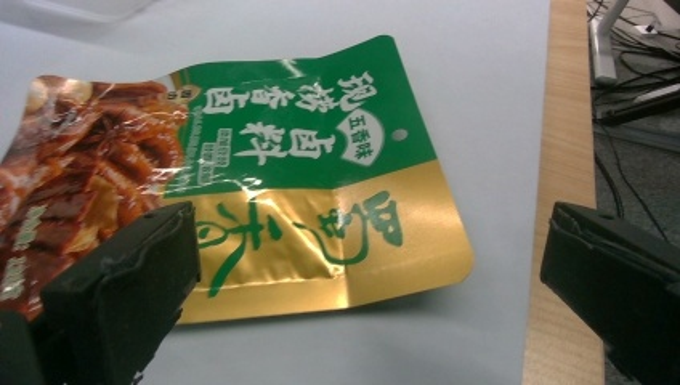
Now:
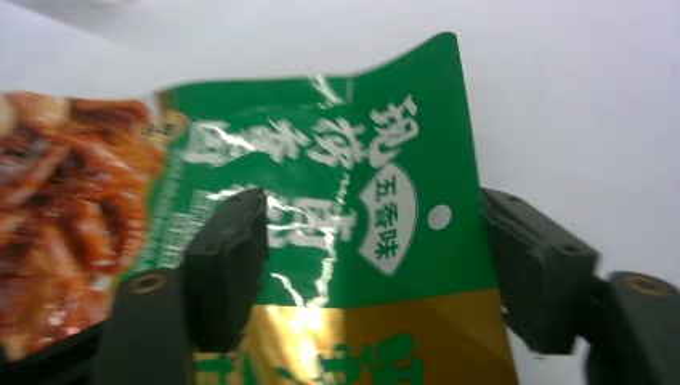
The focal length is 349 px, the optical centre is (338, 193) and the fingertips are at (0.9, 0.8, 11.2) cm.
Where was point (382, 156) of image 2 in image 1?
[350, 105]
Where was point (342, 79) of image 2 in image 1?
[313, 61]
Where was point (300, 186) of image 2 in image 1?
[293, 123]
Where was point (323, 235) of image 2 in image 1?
[313, 149]
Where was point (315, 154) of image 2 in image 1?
[300, 104]
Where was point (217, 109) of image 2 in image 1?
[221, 80]
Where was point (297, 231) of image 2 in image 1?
[294, 148]
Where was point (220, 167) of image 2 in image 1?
[232, 114]
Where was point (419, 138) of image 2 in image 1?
[377, 95]
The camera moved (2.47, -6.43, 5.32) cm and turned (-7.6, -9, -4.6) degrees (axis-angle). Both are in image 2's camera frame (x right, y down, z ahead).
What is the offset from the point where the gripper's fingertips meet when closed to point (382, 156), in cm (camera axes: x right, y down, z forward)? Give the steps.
Same point in image 1: (350, 105)
Lens distortion: small
Without the rotation = (350, 105) rotated by (7.6, 9, 4.6) degrees = (417, 55)
Disparity in y = 55 - 156 = -101 px
Pixels from centre = 55 - 193 = -138 px
Depth = (focal length × move down - pixels from centre × move ahead) / disparity = (349 × (-6.43) - (-138) × 5.32) / (-101) = (-2244.07 - (-734.16)) / (-101) = -1509.91 / (-101) = 14.9 cm
Right of the camera = (x - centre x) × depth / focal length = (382 - 338) × 14.9 / 349 = 1.9 cm
Down from the camera = (y - centre y) × depth / focal length = (156 - 193) × 14.9 / 349 = -1.6 cm
From the fingertips = (right, down, depth) - fingertips = (1.9, -1.6, 14.9) - (0.9, 0.8, 11.2) = (1.0, -2.4, 3.7) cm
Between the fingers? no
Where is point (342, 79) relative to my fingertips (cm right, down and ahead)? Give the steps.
Same point in image 1: (313, 61)
Lens distortion: small
Without the rotation = (313, 61) rotated by (7.6, 9, 4.6) degrees = (381, 5)
Disparity in y = 5 - 79 = -74 px
Pixels from centre = 5 - 193 = -188 px
Depth = (focal length × move down - pixels from centre × move ahead) / disparity = (349 × (-6.43) - (-188) × 5.32) / (-74) = (-2244.07 - (-1000.16)) / (-74) = -1243.91 / (-74) = 16.8 cm
Right of the camera = (x - centre x) × depth / focal length = (342 - 338) × 16.8 / 349 = 0.2 cm
Down from the camera = (y - centre y) × depth / focal length = (79 - 193) × 16.8 / 349 = -5.5 cm
From the fingertips = (right, down, depth) - fingertips = (0.2, -5.5, 16.8) - (0.9, 0.8, 11.2) = (-0.7, -6.3, 5.6) cm
Between the fingers? no
